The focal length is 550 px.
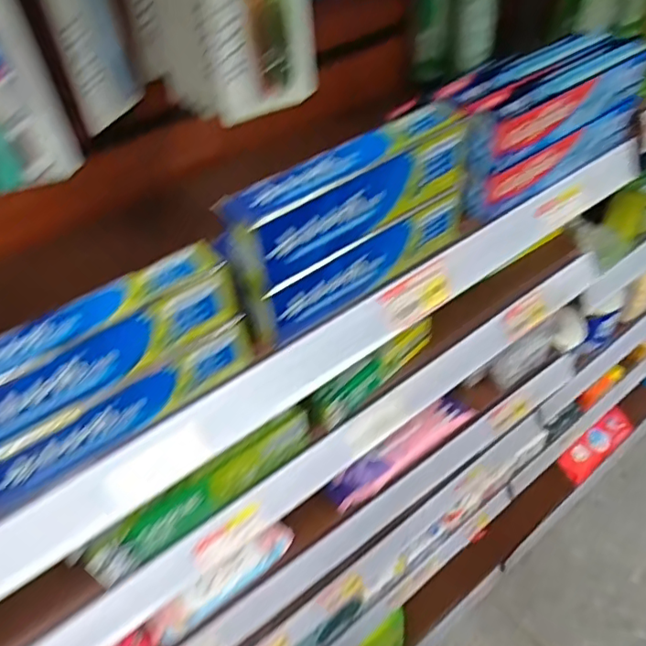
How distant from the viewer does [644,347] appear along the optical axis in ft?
4.29

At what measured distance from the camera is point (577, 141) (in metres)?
0.52

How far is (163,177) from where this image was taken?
625mm

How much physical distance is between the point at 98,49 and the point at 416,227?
27.4cm

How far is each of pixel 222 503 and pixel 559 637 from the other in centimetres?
138.3

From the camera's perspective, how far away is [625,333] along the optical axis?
111.0 cm

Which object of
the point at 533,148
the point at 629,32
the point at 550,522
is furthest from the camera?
the point at 550,522

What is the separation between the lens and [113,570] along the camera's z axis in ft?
1.44

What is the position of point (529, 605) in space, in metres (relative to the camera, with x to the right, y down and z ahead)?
(0.553, 0.756, 1.481)

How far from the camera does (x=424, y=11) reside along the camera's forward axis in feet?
2.10

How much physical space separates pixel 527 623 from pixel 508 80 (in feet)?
4.78

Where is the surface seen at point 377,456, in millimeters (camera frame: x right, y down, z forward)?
(67, 164, 680)

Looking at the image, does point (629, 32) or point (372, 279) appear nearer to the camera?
point (372, 279)

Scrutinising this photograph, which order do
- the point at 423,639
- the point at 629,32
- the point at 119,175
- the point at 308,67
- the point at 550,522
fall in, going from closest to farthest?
1. the point at 308,67
2. the point at 119,175
3. the point at 629,32
4. the point at 423,639
5. the point at 550,522

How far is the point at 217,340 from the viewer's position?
37.0cm

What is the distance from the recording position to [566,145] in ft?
1.66

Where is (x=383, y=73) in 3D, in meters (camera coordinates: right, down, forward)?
(0.080, -0.326, 0.723)

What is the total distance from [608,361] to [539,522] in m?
0.65

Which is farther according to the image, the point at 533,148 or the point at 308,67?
the point at 533,148

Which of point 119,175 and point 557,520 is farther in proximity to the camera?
point 557,520

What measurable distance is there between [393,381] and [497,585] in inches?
45.94

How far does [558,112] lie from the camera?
46.2 cm

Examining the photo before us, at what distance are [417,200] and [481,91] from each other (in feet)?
0.45
